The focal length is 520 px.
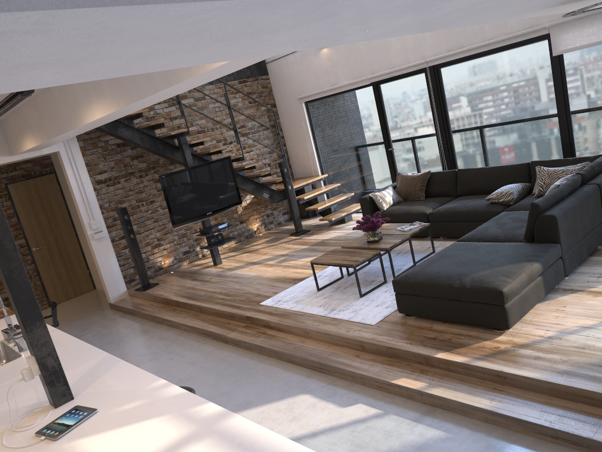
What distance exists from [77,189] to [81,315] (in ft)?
6.21

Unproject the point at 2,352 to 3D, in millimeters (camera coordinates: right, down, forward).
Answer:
(-2392, 950, 4172)

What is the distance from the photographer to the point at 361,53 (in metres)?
7.81

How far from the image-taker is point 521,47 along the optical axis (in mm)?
6201

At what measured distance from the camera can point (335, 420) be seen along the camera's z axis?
11.8 ft

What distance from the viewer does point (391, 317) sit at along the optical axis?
4.51 metres

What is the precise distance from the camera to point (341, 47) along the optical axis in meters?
8.04

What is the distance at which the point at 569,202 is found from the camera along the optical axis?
4.48m

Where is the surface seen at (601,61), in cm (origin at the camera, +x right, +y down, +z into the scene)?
(326, -187, 565)

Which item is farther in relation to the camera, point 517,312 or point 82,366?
point 517,312

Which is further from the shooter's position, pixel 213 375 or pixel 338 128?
pixel 338 128

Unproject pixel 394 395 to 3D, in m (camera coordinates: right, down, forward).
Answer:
(0.66, 1.15, 3.70)

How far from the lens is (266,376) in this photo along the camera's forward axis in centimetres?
445

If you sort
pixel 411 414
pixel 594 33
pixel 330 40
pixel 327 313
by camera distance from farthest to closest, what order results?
pixel 594 33, pixel 327 313, pixel 411 414, pixel 330 40

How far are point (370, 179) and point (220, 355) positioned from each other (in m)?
4.48

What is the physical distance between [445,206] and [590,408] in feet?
12.0

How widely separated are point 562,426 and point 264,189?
656 cm

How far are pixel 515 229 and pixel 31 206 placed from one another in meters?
7.34

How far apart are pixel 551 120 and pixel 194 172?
4665 mm

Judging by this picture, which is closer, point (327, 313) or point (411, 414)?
point (411, 414)

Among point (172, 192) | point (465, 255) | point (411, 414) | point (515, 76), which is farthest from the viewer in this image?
point (172, 192)

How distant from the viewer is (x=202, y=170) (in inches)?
294

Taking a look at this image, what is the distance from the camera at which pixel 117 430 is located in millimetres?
2323
